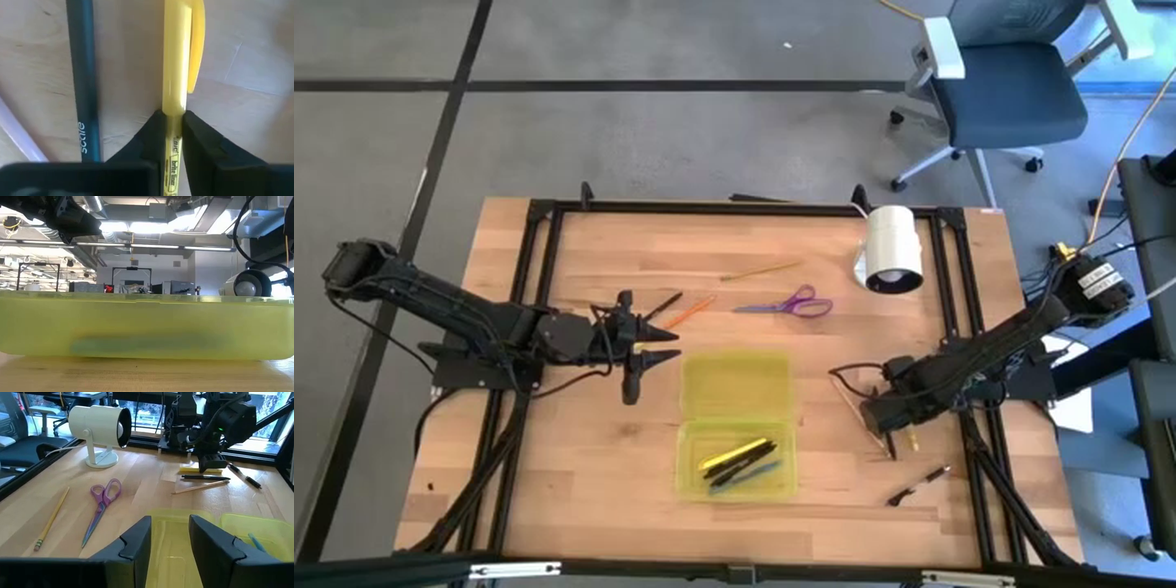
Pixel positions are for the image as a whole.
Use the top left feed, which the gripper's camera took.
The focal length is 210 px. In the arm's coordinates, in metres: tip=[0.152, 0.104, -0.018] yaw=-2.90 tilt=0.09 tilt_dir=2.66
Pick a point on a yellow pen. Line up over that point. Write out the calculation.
Yellow pen: pixel (177, 64)
Going straight down, the gripper lands at: (173, 116)
Offset right in the image ≈ -0.001 m
Offset up in the image ≈ 0.033 m
Image right, in the arm's axes = (cos(yaw), sin(yaw)) = (cos(-2.90), sin(-2.90)) = (-0.971, -0.239)
Image up, in the arm's axes = (-sin(yaw), cos(yaw)) = (0.239, -0.971)
Move = offset right × image right + offset up × image up = -0.001 × (-0.971, -0.239) + 0.033 × (0.239, -0.971) = (0.009, -0.032) m
Target = tip + move = (0.152, 0.104) + (0.009, -0.032) = (0.161, 0.072) m
Length of the move = √(0.009² + (-0.032)²) = 0.033 m
Lined up already (within 0.02 m)? 0.033 ≥ 0.02, so no
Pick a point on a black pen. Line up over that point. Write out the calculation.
Black pen: pixel (83, 70)
Going straight down, the gripper lands at: (173, 116)
Offset right in the image ≈ -0.041 m
Offset up in the image ≈ 0.031 m
Image right, in the arm's axes = (cos(yaw), sin(yaw)) = (cos(-2.90), sin(-2.90)) = (-0.971, -0.239)
Image up, in the arm's axes = (-sin(yaw), cos(yaw)) = (0.239, -0.971)
Move = offset right × image right + offset up × image up = -0.041 × (-0.971, -0.239) + 0.031 × (0.239, -0.971) = (0.047, -0.020) m
Target = tip + move = (0.152, 0.104) + (0.047, -0.020) = (0.199, 0.084) m
Length of the move = √(0.047² + (-0.020)²) = 0.051 m
Lined up already (within 0.02 m)? 0.051 ≥ 0.02, so no
